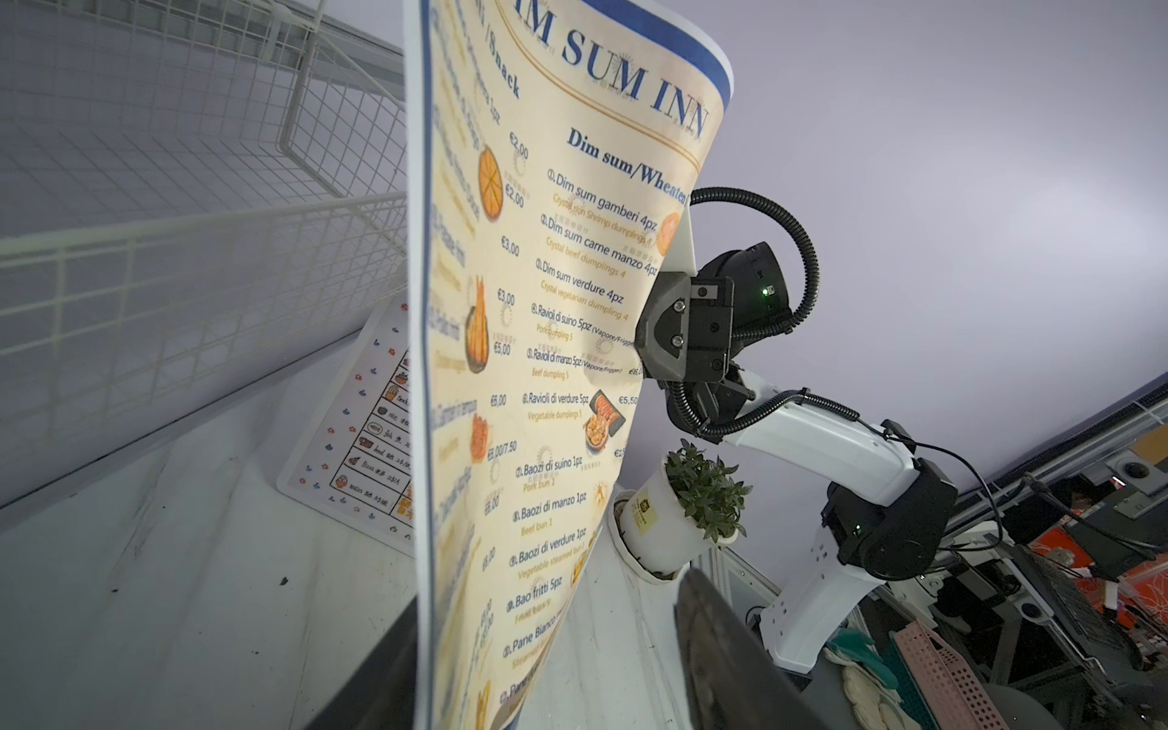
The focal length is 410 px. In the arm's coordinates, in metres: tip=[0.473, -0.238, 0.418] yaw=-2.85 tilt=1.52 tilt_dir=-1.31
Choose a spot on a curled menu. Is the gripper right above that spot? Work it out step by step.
Curled menu: at (569, 100)
Going straight down, the gripper lands at: (475, 687)
Offset right in the picture ≈ -0.053 m (as if seen from straight overhead; perspective puts the point's pixel right of the landing spot)
Offset up in the picture ≈ 0.111 m
Picture right, in the arm's axes = (cos(yaw), sin(yaw)) = (cos(-2.85), sin(-2.85)) = (-0.958, -0.287)
Picture up, in the arm's axes = (-sin(yaw), cos(yaw)) = (0.287, -0.958)
Move = offset right × picture right + offset up × picture up = -0.053 × (-0.958, -0.287) + 0.111 × (0.287, -0.958) = (0.083, -0.091) m
New position = tip + move = (0.473, -0.238) + (0.083, -0.091) = (0.556, -0.329) m
Length of the move = √(0.083² + (-0.091)²) = 0.123 m
Lined up (within 0.02 m)? 0.123 ≥ 0.02, so no
